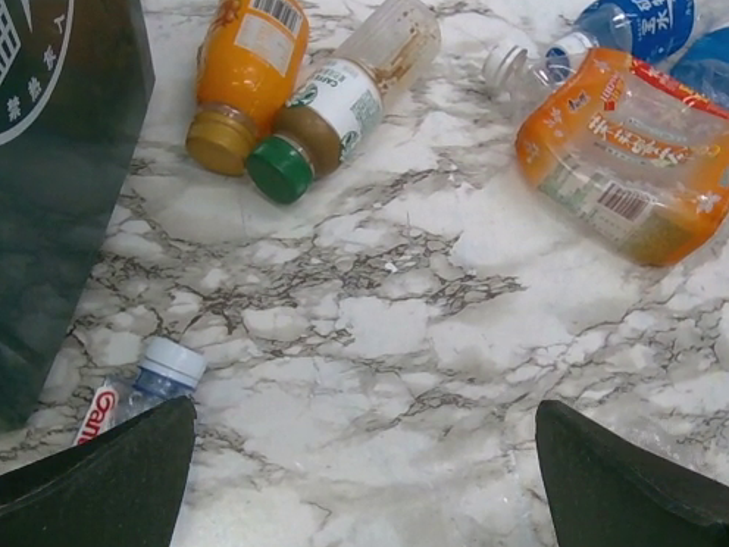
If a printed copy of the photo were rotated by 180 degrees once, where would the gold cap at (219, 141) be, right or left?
right

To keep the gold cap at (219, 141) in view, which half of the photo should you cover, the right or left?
right

